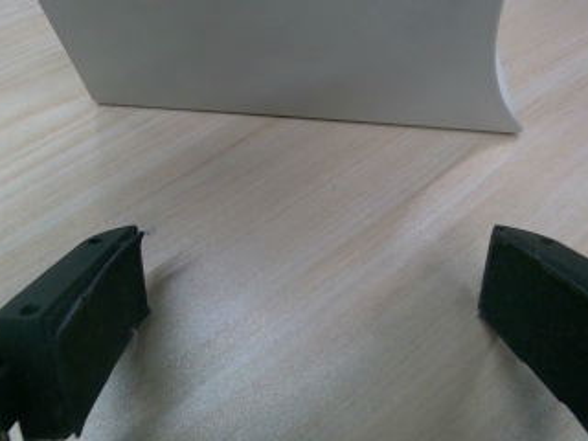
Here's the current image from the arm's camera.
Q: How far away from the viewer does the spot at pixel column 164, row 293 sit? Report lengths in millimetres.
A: 104
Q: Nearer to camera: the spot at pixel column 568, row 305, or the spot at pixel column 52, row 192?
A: spot at pixel column 568, row 305
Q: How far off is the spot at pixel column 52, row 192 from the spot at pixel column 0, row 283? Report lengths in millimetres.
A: 30
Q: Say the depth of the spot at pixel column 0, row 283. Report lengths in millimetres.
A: 102
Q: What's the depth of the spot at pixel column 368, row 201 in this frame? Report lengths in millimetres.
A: 120
